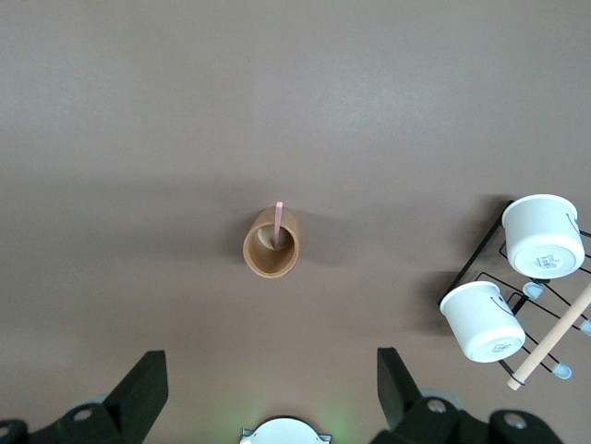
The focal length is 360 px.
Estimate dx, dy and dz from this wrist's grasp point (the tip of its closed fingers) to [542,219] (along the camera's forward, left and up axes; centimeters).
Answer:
(31.5, -34.2, 6.5)

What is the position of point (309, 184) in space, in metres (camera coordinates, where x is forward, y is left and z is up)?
(0.606, -0.021, 0.066)

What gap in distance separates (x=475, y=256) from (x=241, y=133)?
45.3 centimetres

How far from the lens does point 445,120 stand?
22.71 inches

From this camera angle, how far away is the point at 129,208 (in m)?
0.621

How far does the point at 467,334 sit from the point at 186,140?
52.5 cm

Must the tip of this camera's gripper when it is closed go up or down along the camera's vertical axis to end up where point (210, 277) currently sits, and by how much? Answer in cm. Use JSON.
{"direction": "down", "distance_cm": 3.7}

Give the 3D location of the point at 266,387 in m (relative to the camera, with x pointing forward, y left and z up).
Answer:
(0.704, 0.062, -0.323)

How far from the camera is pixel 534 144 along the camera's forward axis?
583 millimetres

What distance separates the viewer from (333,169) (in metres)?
0.600

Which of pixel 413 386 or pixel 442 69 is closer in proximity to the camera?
pixel 413 386

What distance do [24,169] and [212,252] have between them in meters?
0.351

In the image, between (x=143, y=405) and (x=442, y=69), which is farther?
(x=442, y=69)

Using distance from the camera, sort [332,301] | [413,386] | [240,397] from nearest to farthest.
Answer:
[413,386], [332,301], [240,397]

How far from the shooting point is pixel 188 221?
0.625m

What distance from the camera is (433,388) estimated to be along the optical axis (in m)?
0.694

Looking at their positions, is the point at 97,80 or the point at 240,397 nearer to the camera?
the point at 97,80

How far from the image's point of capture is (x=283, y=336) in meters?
0.676

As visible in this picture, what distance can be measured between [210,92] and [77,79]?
21.6 cm

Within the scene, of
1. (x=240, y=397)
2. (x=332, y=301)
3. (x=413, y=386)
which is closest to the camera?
(x=413, y=386)

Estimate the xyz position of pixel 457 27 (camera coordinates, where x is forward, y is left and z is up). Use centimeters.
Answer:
(54.3, -24.6, 30.1)

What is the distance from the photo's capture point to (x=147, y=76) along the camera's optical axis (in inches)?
22.35

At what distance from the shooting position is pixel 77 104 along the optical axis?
58.0 centimetres

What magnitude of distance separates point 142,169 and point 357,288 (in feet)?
1.408

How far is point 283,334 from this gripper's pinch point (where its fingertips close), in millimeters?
532

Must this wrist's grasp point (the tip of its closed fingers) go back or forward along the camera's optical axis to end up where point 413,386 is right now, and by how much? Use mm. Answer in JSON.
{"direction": "back", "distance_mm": 46}

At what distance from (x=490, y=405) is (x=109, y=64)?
3.055 feet
